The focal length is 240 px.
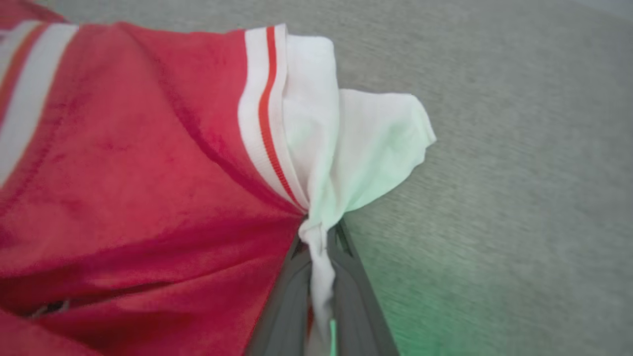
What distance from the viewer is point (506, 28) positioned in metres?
0.147

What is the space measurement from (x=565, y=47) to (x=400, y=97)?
131mm

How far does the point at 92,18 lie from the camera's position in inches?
5.48

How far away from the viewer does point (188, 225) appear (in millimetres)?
93

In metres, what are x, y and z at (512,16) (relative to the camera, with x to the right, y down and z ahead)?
(0.125, -0.103, 0.152)

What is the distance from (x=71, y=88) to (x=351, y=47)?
140mm

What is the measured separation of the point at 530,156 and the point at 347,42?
0.110m

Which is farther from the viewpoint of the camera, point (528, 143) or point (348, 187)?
point (528, 143)

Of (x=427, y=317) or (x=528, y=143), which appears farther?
(x=528, y=143)

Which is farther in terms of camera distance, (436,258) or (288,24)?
(288,24)

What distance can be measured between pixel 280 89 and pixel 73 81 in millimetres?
100

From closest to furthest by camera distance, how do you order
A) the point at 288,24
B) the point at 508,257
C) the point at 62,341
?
the point at 62,341
the point at 508,257
the point at 288,24

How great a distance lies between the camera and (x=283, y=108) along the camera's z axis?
105 mm

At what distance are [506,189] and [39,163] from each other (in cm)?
20.9

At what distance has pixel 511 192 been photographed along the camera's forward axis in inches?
4.39

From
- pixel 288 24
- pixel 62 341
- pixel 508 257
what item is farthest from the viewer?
pixel 288 24

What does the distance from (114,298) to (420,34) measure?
19.3cm

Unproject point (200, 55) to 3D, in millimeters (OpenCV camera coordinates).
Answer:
(-57, -60, 121)

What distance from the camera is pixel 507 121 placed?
0.403 feet

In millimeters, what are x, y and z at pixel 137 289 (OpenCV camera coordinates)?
(-68, 42, 91)

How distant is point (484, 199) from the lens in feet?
0.362

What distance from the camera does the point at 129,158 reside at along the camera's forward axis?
10.3 cm

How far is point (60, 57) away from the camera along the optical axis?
0.375ft
